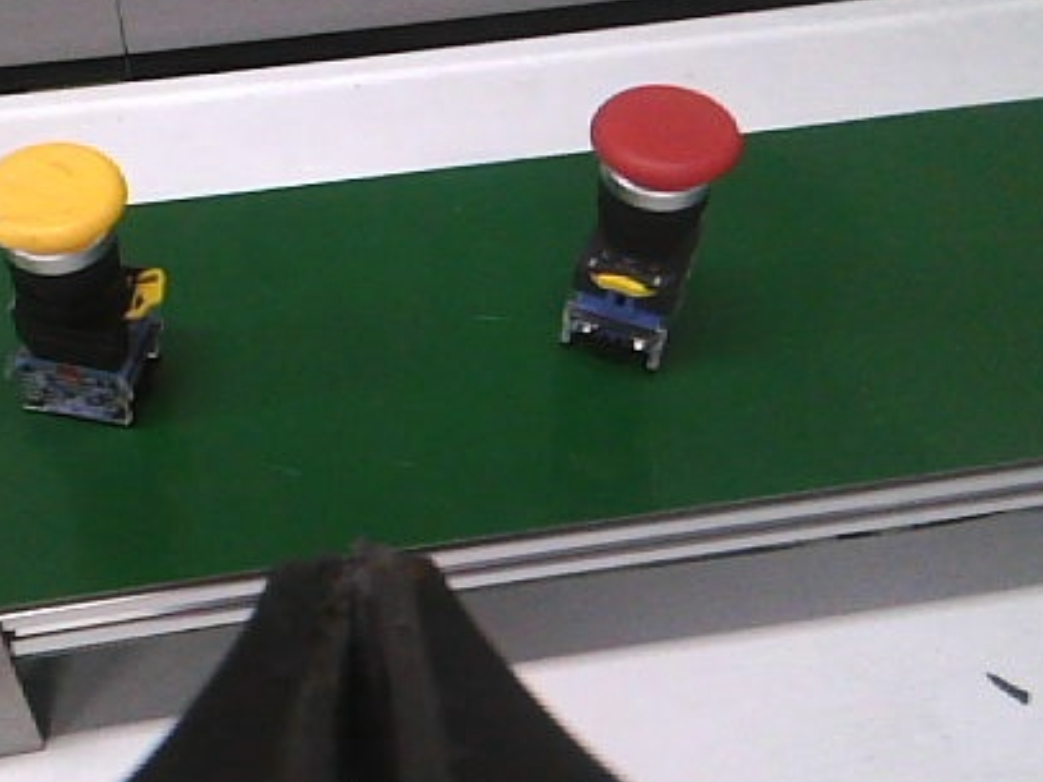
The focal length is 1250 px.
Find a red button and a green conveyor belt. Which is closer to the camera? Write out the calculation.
Red button: at (663, 136), depth ≈ 31.7 cm
Green conveyor belt: at (924, 290), depth ≈ 38.4 cm
Compare the depths: 31.7 < 38.4
Closer to the camera: red button
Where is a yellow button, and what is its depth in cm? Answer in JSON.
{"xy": [49, 195], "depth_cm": 30.6}
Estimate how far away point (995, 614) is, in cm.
39.1
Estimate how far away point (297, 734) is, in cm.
8.4
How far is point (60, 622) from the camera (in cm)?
32.1
